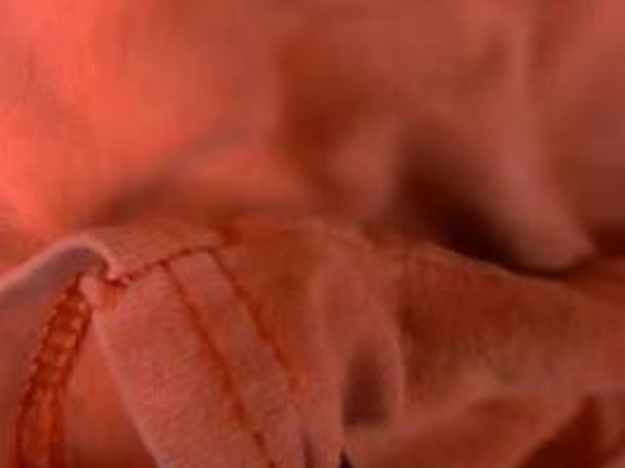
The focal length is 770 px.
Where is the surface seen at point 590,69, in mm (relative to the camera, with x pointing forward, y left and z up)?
(127, -46, 27)

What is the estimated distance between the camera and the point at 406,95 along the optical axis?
11.8cm

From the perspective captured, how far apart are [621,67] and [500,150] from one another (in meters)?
0.03

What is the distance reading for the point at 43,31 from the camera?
100mm

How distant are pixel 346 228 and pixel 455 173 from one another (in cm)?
2.0

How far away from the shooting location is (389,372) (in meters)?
0.12

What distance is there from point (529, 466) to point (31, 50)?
11.0 cm

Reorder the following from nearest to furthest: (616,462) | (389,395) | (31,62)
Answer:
(31,62) → (389,395) → (616,462)

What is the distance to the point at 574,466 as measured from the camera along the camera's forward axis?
0.15 m

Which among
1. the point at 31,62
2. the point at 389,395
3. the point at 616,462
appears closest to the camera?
the point at 31,62

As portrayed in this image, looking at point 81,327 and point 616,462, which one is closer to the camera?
point 81,327

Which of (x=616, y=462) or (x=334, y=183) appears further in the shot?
(x=616, y=462)

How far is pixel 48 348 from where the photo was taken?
0.11m

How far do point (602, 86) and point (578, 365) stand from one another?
48 mm

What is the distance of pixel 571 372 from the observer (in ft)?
0.45

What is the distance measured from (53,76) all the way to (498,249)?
77 mm

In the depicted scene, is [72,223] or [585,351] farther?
[585,351]

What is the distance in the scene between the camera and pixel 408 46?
0.382ft

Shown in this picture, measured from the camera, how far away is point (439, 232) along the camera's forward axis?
0.419 ft

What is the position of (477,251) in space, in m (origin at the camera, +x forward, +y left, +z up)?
(0.131, -0.027, -0.003)

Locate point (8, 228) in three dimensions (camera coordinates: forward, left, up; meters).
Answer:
(0.104, 0.042, 0.001)

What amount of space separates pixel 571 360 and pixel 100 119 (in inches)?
3.46

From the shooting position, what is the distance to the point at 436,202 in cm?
12.5
